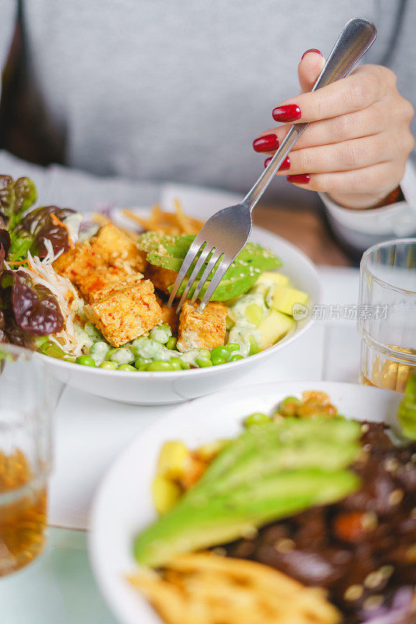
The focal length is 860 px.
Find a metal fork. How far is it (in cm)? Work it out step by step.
Pixel: (240, 217)
Endpoints: (177, 310), (366, 20)
Size in pixels = √((366 − 177)² + (310 − 20)²) = 346 px
Real size ≈ 18.4 cm
Distance = focal length × real size / size in pixels = 860 × 18.4 / 346 = 45.7 cm
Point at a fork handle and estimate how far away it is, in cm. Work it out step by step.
Pixel: (328, 75)
Endpoints: (247, 207), (367, 20)
Size in pixels = √((367 − 247)² + (207 − 20)²) = 222 px
Real size ≈ 11.9 cm
Distance = focal length × real size / size in pixels = 860 × 11.9 / 222 = 46.1 cm
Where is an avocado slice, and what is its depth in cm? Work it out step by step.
Pixel: (257, 484)
Endpoints: (134, 551), (358, 430)
Size in pixels = √((358 − 134)² + (551 − 430)²) = 255 px
Real size ≈ 9.3 cm
Distance = focal length × real size / size in pixels = 860 × 9.3 / 255 = 31.4 cm
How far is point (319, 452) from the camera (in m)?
0.315
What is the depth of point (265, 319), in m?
0.457
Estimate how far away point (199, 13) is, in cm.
67.0
